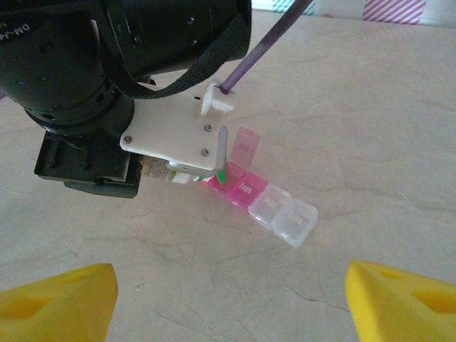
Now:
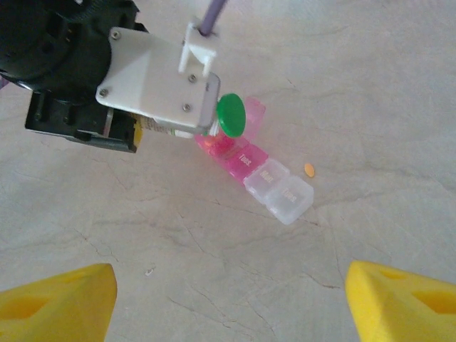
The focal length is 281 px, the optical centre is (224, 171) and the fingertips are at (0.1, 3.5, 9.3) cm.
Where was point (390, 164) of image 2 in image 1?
[366, 184]
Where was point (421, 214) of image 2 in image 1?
[394, 231]
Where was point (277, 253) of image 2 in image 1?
[262, 268]
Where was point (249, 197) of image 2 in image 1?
[237, 215]
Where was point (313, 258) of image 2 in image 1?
[296, 272]
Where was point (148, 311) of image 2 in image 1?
[137, 325]
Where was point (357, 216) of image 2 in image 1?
[336, 233]
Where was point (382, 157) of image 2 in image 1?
[359, 177]
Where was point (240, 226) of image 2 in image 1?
[227, 242]
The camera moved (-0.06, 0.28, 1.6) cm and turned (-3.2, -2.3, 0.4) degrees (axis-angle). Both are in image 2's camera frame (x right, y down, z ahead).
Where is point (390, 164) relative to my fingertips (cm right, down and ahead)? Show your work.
Same point in image 1: (366, 184)
Lens distortion: small
With the camera's turn undone = (366, 184) rotated by (3.2, 2.3, -0.4) degrees = (380, 167)
Parallax in x = 380 − 390 = -10 px
Pixels from centre = 380 − 224 = 156 px
Depth = (focal length × move right − pixels from centre × move ahead) / parallax = (281 × (-0.06) − 156 × 1.6) / (-10) = (-16.86 − 249.6) / (-10) = -266.46 / (-10) = 26.6 cm
Right of the camera ≈ 15.9 cm
Down from the camera ≈ -0.7 cm
Offset = (right, down, depth) − fingertips = (15.9, -0.7, 26.6) − (0.1, 3.5, 9.3) = (15.8, -4.2, 17.3) cm
Between the fingers? no
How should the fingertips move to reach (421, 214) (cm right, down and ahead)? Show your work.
Same point in image 1: (394, 231)
Lens distortion: small
With the camera's turn undone = (394, 231) rotated by (3.2, 2.3, -0.4) degrees = (408, 215)
Parallax in x = 408 − 421 = -13 px
Pixels from centre = 408 − 224 = 184 px
Depth = (focal length × move right − pixels from centre × move ahead) / parallax = (281 × (-0.06) − 184 × 1.6) / (-13) = (-16.86 − 294.4) / (-13) = -311.26 / (-13) = 23.9 cm
Right of the camera ≈ 17.0 cm
Down from the camera ≈ 3.7 cm
Offset = (right, down, depth) − fingertips = (17.0, 3.7, 23.9) − (0.1, 3.5, 9.3) = (16.9, 0.2, 14.6) cm
Between the fingers? no
